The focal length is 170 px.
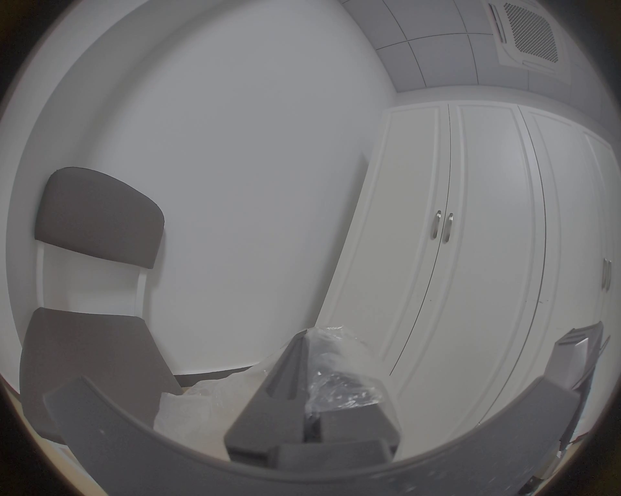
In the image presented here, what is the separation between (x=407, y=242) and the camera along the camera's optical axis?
1.909 feet

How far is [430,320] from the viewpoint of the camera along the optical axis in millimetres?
459

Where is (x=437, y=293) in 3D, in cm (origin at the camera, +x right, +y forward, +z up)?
(42.6, 46.9, -15.2)

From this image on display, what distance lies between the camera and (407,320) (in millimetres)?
511

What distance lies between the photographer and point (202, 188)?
490 millimetres

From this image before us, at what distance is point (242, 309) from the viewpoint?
2.297 ft

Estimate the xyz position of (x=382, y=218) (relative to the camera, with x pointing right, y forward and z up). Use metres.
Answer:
(0.305, 0.677, 0.127)

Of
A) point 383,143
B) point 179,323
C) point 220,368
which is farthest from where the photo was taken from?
point 383,143

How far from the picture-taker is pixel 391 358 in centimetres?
50.2

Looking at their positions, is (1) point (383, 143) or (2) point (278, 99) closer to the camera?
(2) point (278, 99)

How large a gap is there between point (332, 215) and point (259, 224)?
46.5cm

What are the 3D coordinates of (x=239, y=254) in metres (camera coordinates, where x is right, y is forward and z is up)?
(-0.290, 0.644, -0.025)

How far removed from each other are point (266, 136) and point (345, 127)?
57.6 cm

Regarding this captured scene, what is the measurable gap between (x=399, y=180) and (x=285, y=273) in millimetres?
700

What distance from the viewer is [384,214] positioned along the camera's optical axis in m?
0.673

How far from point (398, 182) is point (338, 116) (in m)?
0.575

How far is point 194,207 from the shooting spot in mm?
485

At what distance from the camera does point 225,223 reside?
1.896 feet

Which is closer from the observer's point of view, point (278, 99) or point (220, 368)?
point (278, 99)

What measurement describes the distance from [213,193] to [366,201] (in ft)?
2.118

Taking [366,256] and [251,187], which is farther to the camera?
[366,256]

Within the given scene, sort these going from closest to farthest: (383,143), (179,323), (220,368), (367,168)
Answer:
(179,323), (220,368), (383,143), (367,168)

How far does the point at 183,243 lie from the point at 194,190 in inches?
7.30
